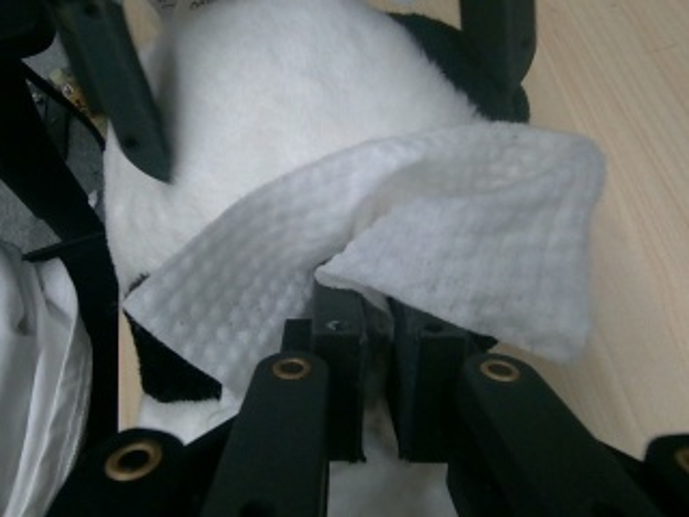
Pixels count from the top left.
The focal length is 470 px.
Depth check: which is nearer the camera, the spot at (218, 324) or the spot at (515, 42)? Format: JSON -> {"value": "spot at (218, 324)"}
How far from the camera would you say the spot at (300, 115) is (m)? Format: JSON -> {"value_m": 0.130}
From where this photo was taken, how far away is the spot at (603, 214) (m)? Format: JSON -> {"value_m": 0.237}
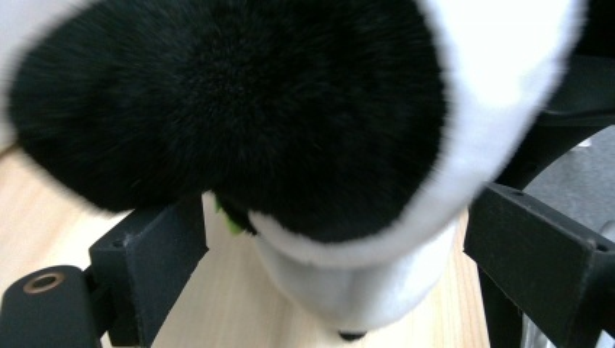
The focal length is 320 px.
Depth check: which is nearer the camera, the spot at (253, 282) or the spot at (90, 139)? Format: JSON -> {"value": "spot at (90, 139)"}
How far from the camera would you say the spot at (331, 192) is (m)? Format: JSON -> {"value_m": 0.085}
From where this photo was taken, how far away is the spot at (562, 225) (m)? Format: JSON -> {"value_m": 0.067}
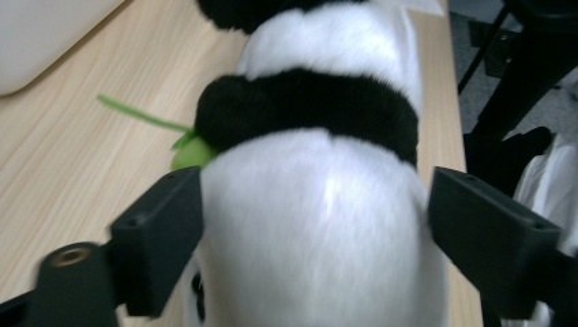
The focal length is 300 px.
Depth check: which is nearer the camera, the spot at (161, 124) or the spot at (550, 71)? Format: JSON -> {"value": "spot at (161, 124)"}
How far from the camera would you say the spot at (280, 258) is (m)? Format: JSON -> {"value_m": 0.098}
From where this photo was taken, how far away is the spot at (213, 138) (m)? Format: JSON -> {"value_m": 0.130}
